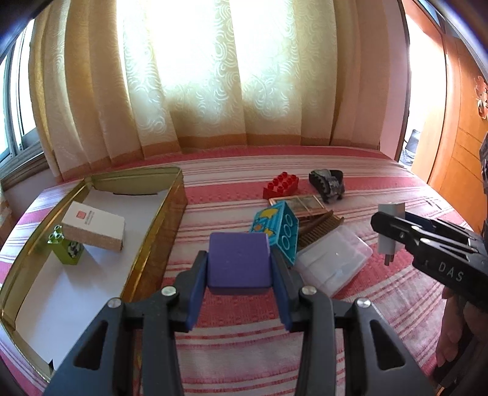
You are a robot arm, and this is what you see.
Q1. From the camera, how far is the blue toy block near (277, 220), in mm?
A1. 166mm.

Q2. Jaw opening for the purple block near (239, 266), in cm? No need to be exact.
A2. 4cm.

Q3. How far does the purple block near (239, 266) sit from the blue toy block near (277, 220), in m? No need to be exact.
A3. 0.07m.

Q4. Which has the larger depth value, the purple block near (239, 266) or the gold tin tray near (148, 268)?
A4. The gold tin tray.

